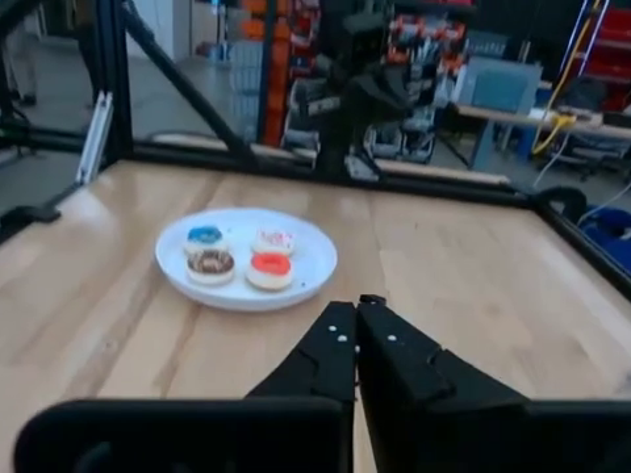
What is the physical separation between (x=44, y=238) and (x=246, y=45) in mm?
2508

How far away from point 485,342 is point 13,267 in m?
0.468

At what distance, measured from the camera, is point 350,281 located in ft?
1.542

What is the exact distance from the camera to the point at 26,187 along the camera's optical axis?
94.31 inches

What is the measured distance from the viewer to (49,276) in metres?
0.410

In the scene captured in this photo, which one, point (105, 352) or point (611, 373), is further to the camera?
point (611, 373)

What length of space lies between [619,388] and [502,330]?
0.105 meters

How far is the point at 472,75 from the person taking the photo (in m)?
2.182

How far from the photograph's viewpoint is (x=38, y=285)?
0.396m

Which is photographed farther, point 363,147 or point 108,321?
point 363,147

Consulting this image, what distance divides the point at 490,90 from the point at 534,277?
195.5 cm

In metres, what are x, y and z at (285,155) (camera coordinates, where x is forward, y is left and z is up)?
(0.774, 0.054, 0.147)

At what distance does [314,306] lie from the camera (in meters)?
0.420

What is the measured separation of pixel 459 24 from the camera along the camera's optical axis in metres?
2.175

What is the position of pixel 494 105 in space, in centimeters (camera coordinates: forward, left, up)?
(222.5, -94.0, 68.5)

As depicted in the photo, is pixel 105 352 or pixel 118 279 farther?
pixel 118 279

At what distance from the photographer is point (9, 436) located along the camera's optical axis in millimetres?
262
